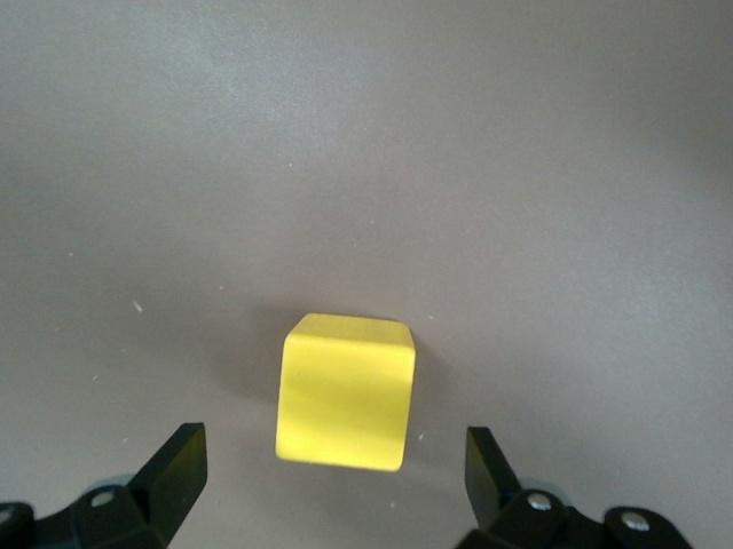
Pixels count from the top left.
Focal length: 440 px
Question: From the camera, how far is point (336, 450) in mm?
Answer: 163 millimeters

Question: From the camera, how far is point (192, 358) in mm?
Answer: 213 millimeters

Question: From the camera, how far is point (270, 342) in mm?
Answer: 212 millimeters

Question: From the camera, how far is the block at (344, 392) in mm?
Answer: 160 millimeters

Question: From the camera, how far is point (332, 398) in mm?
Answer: 161 millimeters

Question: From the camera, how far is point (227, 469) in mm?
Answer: 219 millimeters

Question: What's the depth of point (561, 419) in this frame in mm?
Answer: 212 millimeters

